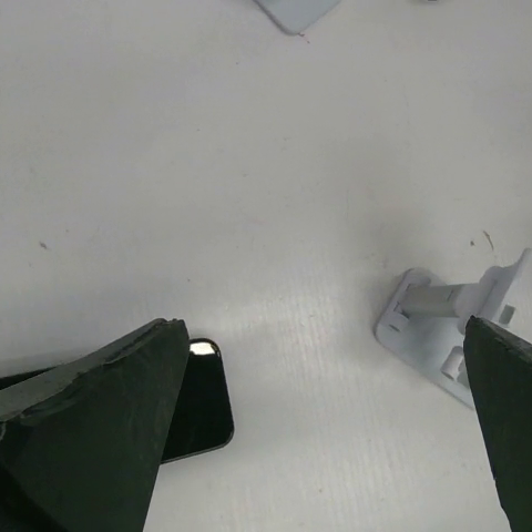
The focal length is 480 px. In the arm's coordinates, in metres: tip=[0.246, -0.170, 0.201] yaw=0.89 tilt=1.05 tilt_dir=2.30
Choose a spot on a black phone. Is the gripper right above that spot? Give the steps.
Black phone: at (202, 420)
Spot straight below the gripper: (250, 337)
Gap right in the picture ≈ -0.029 m
Gap up in the picture ≈ -0.052 m
Picture right, in the arm's axes = (cos(yaw), sin(yaw)) = (cos(0.89), sin(0.89)) = (0.629, 0.777)
Picture up, in the arm's axes = (-sin(yaw), cos(yaw)) = (-0.777, 0.629)
Move = gap right × picture right + gap up × picture up = -0.029 × (0.629, 0.777) + (-0.052) × (-0.777, 0.629) = (0.022, -0.055) m
Goal = tip + move = (0.246, -0.170) + (0.022, -0.055) = (0.268, -0.225) m
Distance to move = √(0.022² + (-0.055)²) = 0.059 m
Lined up (within 0.02 m)? 0.059 ≥ 0.02, so no
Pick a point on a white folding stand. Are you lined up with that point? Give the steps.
White folding stand: at (430, 309)
Spot straight below the gripper: (250, 337)
Gap right in the picture ≈ 0.103 m
Gap up in the picture ≈ 0.018 m
Picture right, in the arm's axes = (cos(yaw), sin(yaw)) = (cos(0.89), sin(0.89)) = (0.629, 0.777)
Picture up, in the arm's axes = (-sin(yaw), cos(yaw)) = (-0.777, 0.629)
Move = gap right × picture right + gap up × picture up = 0.103 × (0.629, 0.777) + 0.018 × (-0.777, 0.629) = (0.051, 0.091) m
Goal = tip + move = (0.246, -0.170) + (0.051, 0.091) = (0.297, -0.079) m
Distance to move = √(0.051² + 0.091²) = 0.104 m
Lined up (within 0.02 m)? 0.104 ≥ 0.02, so no
